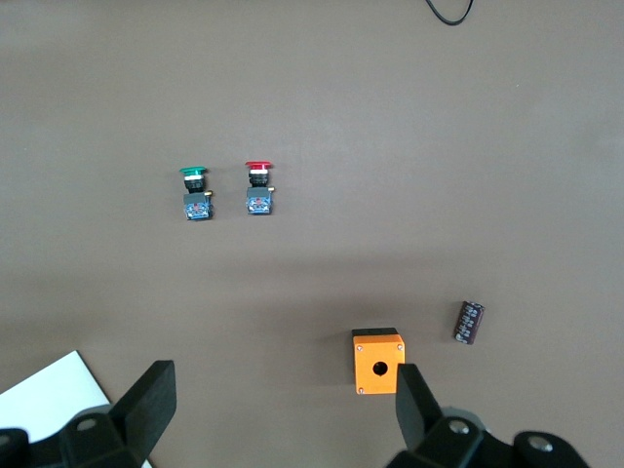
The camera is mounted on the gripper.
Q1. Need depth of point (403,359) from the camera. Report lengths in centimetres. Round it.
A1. ~55 centimetres.

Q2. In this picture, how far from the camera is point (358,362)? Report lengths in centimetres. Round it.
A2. ~55 centimetres.

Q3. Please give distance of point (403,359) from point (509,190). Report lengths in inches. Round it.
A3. ~12 inches.

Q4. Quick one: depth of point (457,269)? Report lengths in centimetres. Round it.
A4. ~59 centimetres.

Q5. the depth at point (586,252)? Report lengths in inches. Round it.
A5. ~23 inches.

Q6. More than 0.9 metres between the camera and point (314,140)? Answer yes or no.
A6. No.

